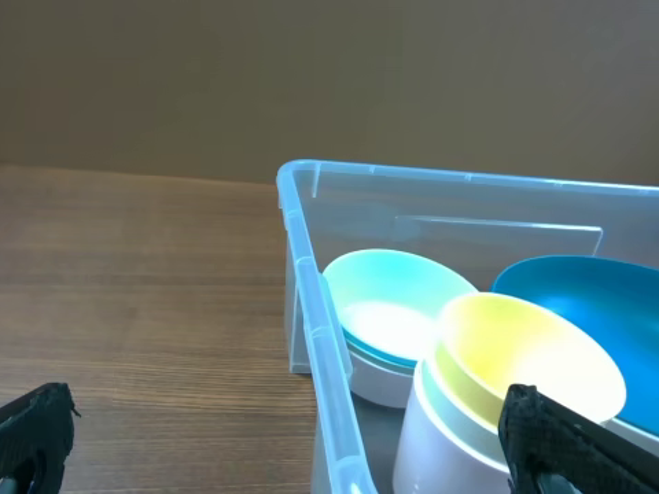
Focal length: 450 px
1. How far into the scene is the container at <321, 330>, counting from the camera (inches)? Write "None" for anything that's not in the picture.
7 inches
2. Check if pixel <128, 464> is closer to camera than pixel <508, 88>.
yes
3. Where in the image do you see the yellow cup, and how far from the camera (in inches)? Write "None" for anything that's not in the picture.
<530, 360>, 8 inches
